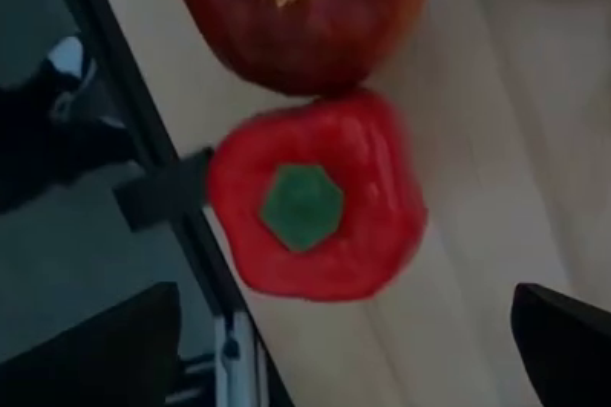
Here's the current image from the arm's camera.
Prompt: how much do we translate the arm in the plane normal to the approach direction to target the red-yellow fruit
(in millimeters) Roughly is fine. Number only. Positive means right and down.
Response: (-11, -63)

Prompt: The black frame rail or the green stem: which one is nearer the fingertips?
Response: green stem

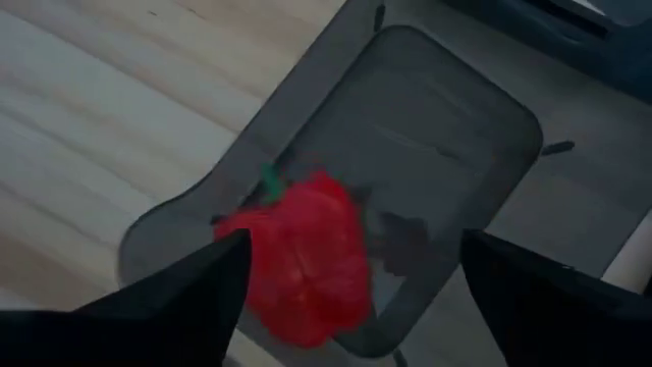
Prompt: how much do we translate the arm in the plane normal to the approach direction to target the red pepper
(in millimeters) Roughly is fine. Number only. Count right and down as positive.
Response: (-21, +16)

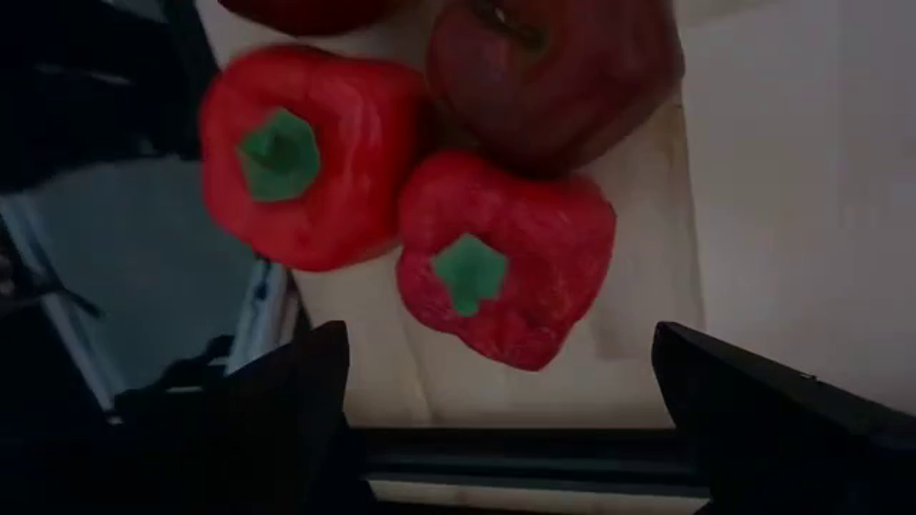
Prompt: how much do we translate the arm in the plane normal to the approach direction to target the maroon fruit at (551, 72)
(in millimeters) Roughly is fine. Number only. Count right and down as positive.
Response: (+10, -59)

